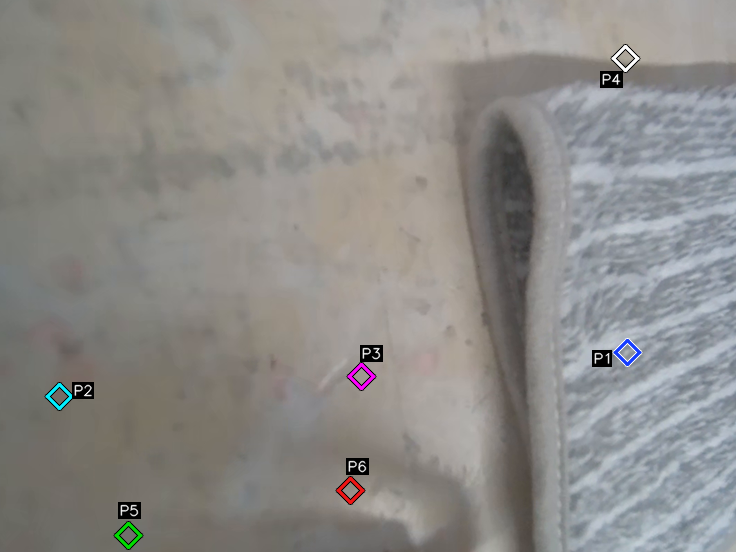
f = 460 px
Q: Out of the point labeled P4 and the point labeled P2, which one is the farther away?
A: the point labeled P4
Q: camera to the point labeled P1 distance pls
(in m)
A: about 0.098 meters
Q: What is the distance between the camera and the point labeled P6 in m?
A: about 0.087 meters
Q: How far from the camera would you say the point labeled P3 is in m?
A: about 0.086 meters
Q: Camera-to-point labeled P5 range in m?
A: about 0.075 meters
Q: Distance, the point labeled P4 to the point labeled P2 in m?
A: about 0.126 meters
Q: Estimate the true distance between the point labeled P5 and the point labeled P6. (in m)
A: about 0.034 meters
